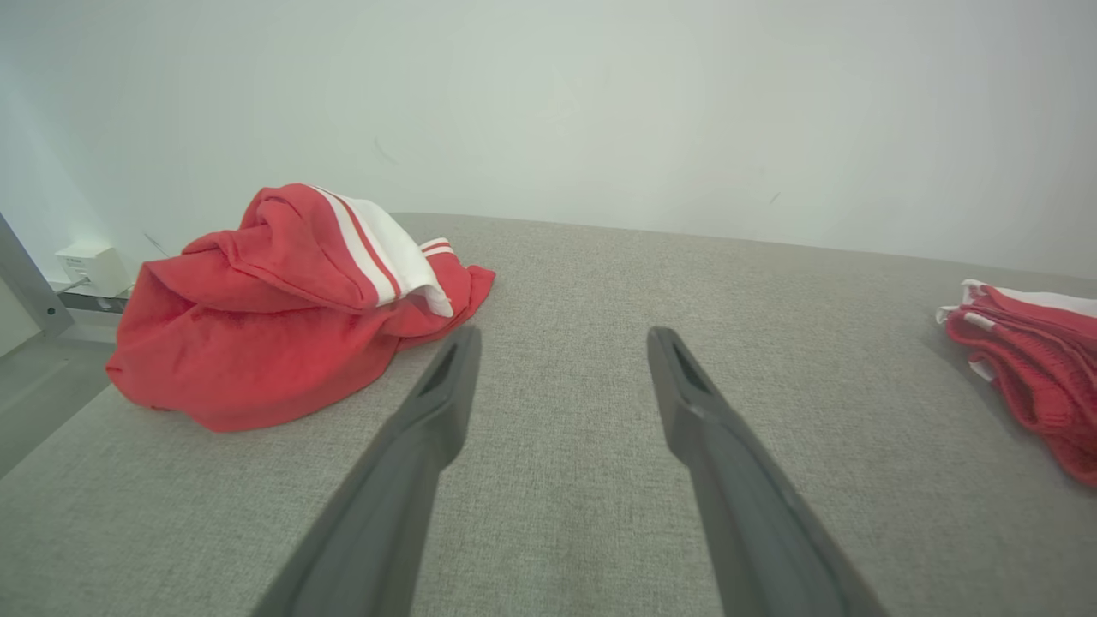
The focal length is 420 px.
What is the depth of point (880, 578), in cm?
16.5
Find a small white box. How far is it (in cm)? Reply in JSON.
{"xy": [90, 265], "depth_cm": 73.4}
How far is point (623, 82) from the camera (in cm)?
52.7
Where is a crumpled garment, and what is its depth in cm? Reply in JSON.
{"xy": [274, 316], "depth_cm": 19.8}
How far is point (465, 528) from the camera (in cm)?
18.0
